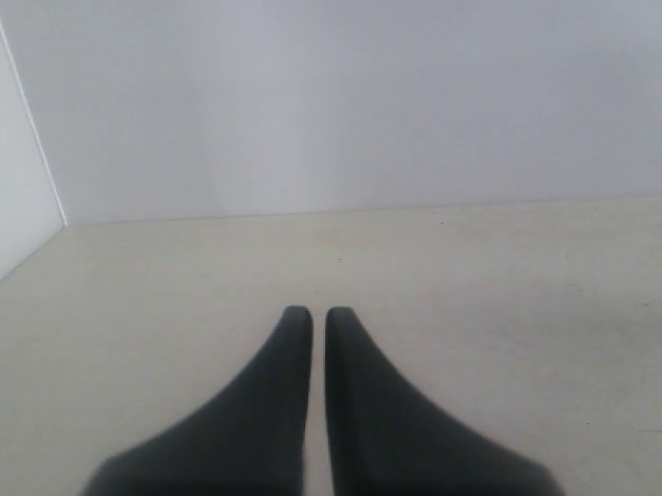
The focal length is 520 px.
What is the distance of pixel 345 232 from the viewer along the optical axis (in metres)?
0.654

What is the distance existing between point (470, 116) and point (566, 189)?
6.42 inches

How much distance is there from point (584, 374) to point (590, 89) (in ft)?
1.183

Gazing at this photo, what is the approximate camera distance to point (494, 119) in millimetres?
629

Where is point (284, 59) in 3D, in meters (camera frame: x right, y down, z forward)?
(-0.055, -0.222, 0.604)

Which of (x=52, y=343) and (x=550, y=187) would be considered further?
(x=550, y=187)

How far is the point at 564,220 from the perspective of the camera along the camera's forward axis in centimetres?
63.3

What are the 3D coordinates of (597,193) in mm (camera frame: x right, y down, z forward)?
(341, -70, 673)

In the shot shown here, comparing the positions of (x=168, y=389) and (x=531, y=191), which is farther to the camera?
(x=531, y=191)

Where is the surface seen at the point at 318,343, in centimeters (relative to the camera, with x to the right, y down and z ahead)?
(-0.3, 1.9, 10.4)

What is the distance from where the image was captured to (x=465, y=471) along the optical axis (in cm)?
5.6

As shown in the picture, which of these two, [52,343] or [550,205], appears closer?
[52,343]

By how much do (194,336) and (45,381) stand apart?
0.126 metres

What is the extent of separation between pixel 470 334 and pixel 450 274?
0.100m

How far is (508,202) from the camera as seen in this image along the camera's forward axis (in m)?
0.688

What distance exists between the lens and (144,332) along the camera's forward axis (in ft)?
1.649

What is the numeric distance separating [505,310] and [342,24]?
1.171 ft

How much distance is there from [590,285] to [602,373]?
12.6cm

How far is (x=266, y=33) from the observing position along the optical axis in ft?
1.934

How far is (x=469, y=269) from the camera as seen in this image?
0.552 meters

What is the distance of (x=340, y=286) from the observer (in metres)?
0.545
